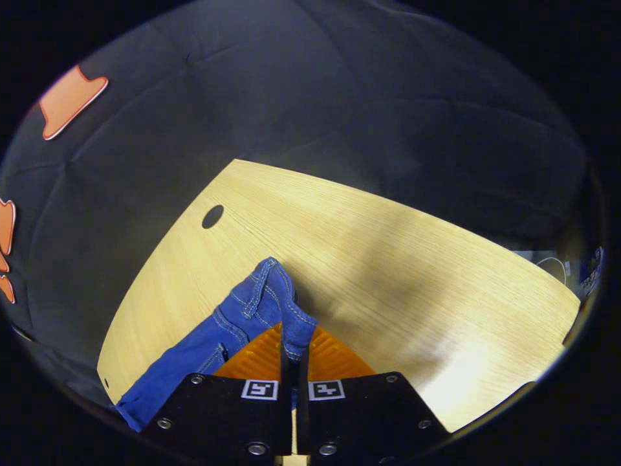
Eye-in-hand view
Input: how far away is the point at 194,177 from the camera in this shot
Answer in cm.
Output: 37.2 centimeters
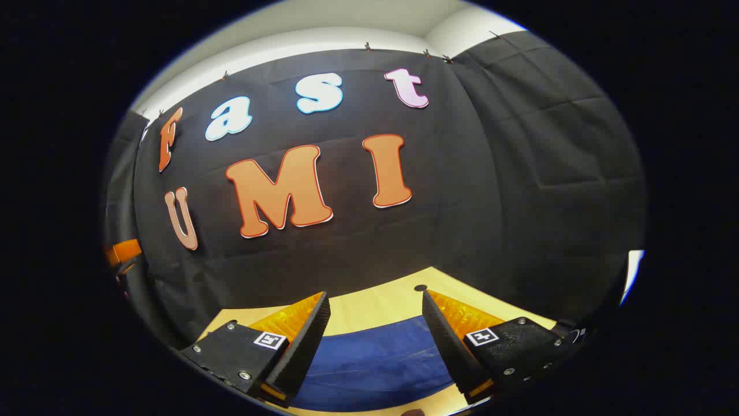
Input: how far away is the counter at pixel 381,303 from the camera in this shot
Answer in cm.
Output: 57.0 centimeters
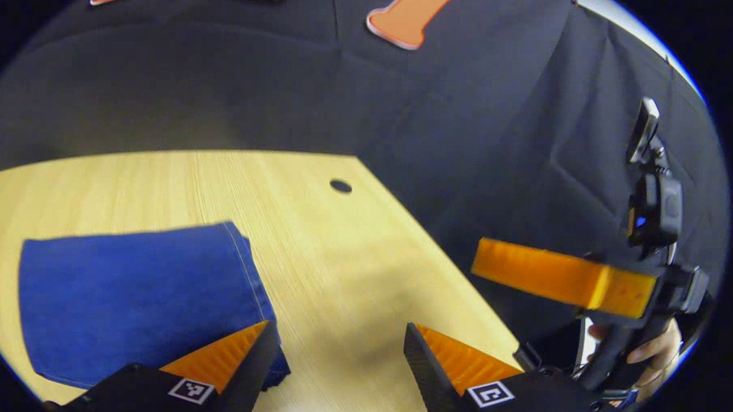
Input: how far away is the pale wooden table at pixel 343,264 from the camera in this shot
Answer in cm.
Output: 41.3 centimeters
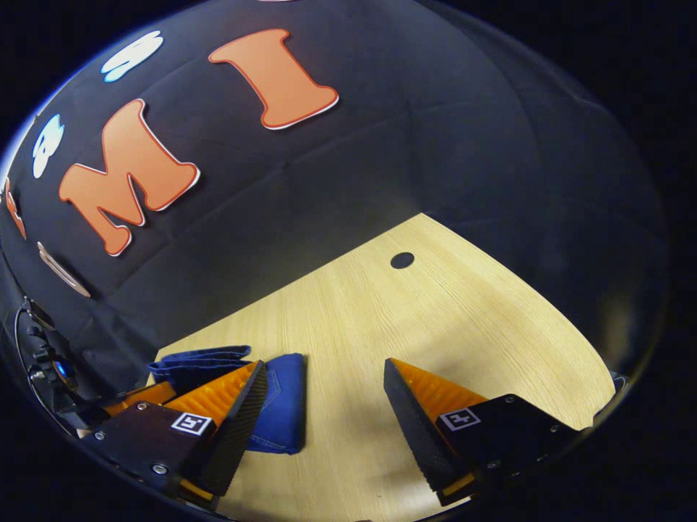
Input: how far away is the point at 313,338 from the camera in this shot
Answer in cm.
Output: 43.7 centimeters
